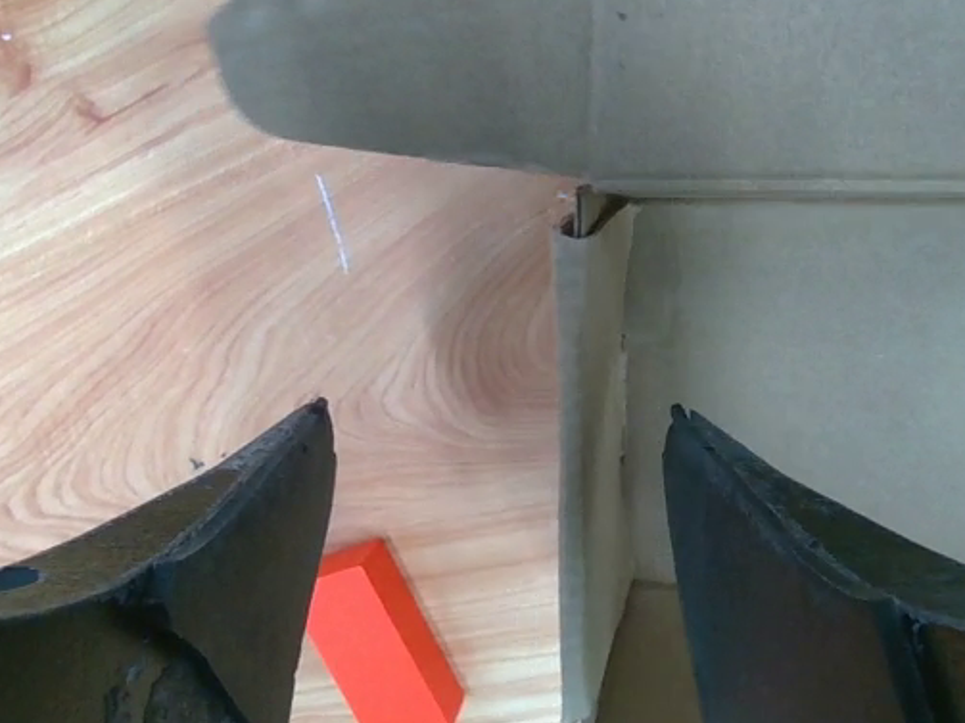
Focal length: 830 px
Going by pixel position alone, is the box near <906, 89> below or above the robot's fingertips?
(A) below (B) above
B
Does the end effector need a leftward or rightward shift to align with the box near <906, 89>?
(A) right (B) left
A
